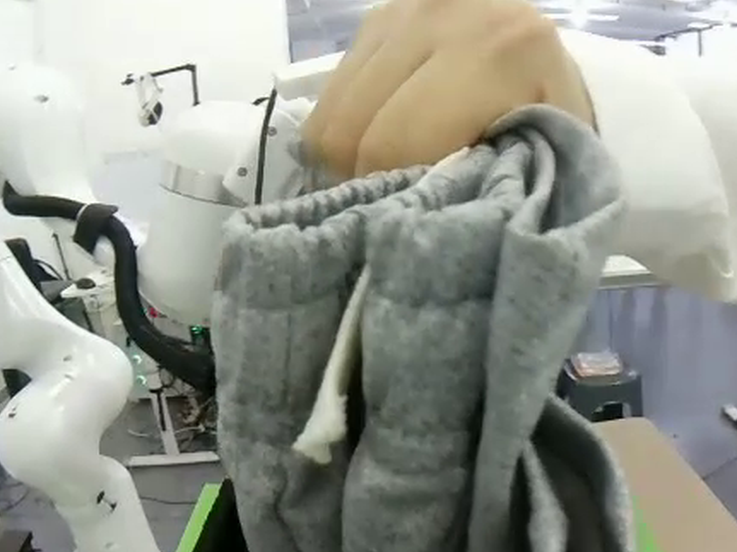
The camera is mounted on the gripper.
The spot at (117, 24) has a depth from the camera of 3.70m.
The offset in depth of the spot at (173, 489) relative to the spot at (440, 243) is 2.23m.
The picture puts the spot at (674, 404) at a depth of 2.54m.
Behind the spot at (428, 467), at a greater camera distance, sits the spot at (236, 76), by 3.78m.
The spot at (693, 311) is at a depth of 3.59m.
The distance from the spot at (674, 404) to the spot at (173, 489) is 2.22m.
